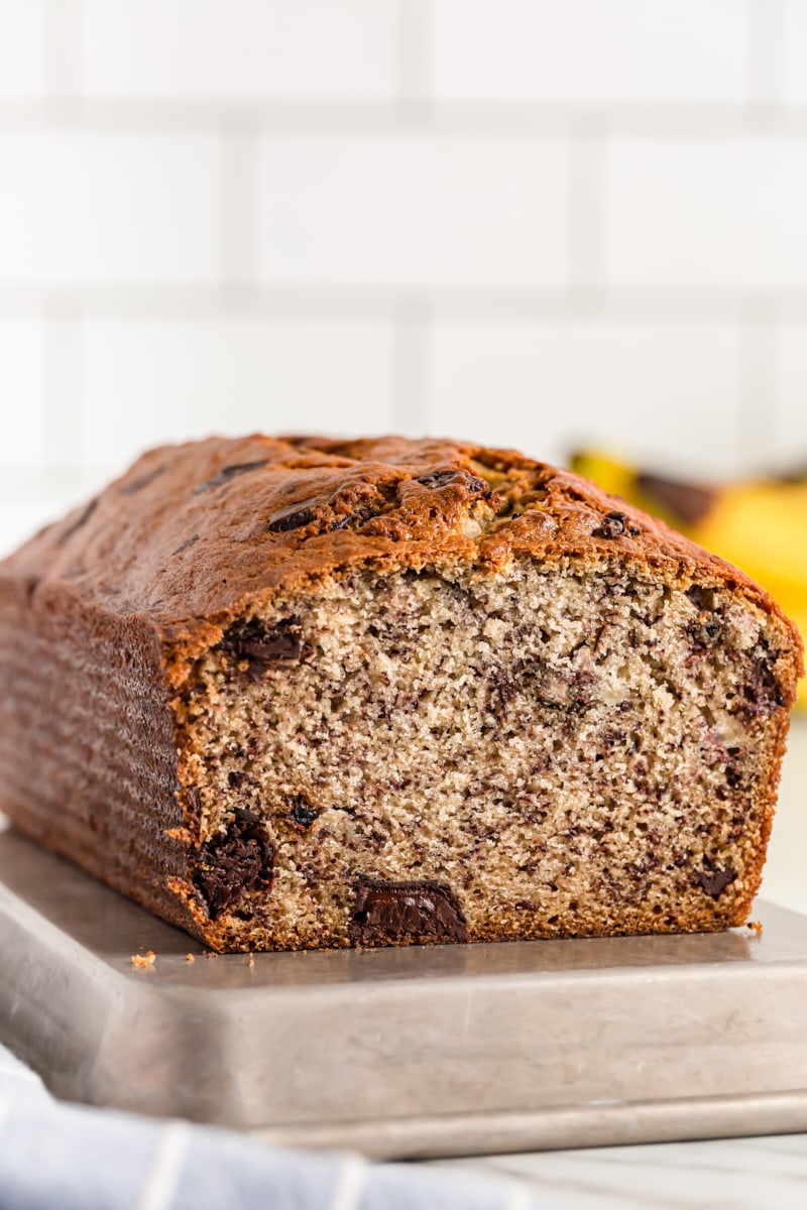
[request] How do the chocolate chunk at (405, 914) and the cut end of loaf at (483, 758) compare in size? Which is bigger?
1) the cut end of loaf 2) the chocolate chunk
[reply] 1
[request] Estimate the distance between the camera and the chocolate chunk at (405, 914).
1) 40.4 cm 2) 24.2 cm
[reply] 1
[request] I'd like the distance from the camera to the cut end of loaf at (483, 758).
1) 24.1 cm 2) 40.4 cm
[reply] 2
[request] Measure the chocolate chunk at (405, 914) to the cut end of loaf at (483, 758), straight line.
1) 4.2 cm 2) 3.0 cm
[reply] 2
